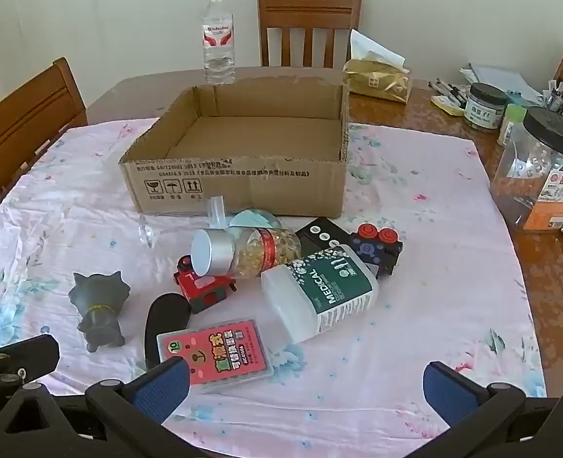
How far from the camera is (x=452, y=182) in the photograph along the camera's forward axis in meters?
0.46

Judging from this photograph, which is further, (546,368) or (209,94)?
(209,94)

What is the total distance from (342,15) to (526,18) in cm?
77.3

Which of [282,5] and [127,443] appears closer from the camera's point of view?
[127,443]

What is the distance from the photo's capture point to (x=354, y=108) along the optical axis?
2.068ft

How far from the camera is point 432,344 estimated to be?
0.29 metres

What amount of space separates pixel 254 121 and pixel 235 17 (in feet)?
3.31

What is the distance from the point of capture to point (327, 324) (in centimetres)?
28.8

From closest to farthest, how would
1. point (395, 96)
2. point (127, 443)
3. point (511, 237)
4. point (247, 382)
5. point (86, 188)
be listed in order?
point (127, 443)
point (247, 382)
point (511, 237)
point (86, 188)
point (395, 96)

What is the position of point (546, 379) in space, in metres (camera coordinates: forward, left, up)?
(0.247, -0.243, -0.131)

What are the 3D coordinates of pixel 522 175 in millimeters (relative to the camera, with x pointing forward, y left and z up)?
(366, -287, 75)

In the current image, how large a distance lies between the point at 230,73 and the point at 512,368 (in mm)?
691

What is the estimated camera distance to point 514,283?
0.33 metres

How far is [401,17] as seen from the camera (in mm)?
1201

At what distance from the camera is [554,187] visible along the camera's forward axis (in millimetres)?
333

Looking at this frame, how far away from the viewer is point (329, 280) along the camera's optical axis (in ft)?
0.96

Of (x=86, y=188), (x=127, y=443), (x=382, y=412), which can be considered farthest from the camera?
(x=86, y=188)

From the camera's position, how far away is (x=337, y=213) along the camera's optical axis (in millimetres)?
393

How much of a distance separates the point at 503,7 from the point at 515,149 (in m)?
1.22

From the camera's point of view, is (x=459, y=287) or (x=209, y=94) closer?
(x=459, y=287)

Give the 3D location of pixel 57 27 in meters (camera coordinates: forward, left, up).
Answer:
(1.295, 1.078, 1.006)

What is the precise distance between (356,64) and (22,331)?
0.70 meters

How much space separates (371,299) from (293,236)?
0.300 ft
